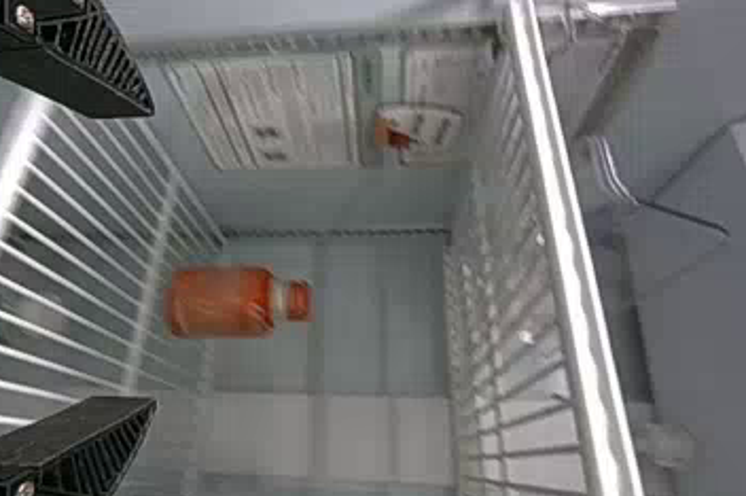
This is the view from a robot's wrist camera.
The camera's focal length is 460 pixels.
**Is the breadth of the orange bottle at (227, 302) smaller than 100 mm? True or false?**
true

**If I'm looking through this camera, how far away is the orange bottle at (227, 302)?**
40.2 cm

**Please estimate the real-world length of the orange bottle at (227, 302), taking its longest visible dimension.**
12.5 cm

